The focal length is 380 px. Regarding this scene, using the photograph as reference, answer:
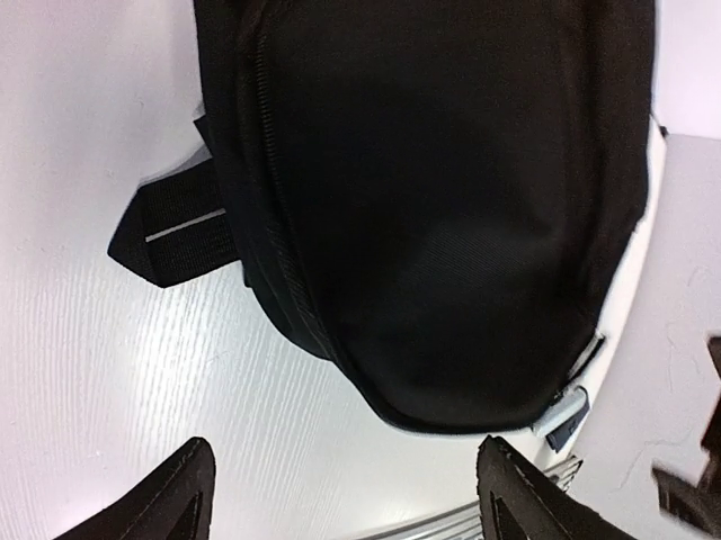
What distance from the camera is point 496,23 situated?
15.9 centimetres

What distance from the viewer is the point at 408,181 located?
165mm

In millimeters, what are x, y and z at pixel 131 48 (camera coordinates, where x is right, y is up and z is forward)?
(-112, 109, 152)

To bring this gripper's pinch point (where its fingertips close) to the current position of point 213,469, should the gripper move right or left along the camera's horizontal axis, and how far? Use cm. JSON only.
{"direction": "left", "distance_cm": 3.9}

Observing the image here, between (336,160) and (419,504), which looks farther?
(419,504)

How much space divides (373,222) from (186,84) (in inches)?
4.79

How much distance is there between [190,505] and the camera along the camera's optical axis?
3.01 inches

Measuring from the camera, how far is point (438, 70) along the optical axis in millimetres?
156

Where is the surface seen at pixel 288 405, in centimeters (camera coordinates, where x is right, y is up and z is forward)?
(-4.3, -10.0, 25.4)

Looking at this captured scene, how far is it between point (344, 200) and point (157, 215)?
0.319 feet

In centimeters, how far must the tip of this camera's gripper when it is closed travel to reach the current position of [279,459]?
20.1

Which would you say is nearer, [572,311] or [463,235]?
[463,235]

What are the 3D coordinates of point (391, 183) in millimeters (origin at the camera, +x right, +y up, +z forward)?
(18, 34, 163)

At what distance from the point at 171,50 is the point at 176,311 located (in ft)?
0.466

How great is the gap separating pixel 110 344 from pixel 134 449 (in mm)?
77

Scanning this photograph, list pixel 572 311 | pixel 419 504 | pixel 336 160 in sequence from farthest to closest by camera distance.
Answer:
pixel 419 504 > pixel 572 311 > pixel 336 160

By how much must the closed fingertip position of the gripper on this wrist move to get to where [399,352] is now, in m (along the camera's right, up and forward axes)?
(0.023, 0.009, 0.084)

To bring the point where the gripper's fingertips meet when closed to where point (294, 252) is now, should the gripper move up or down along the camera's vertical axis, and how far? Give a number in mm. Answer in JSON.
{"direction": "up", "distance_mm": 56}

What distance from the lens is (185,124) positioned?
178mm

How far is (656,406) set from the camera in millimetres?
555

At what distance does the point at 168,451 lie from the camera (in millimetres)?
213

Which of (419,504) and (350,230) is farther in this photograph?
(419,504)

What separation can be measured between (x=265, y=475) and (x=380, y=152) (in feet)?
0.801

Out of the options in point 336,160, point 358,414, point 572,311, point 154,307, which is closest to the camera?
point 336,160

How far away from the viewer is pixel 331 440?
0.283 metres

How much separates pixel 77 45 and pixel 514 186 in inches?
9.27

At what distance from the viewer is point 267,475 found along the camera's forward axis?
0.258m
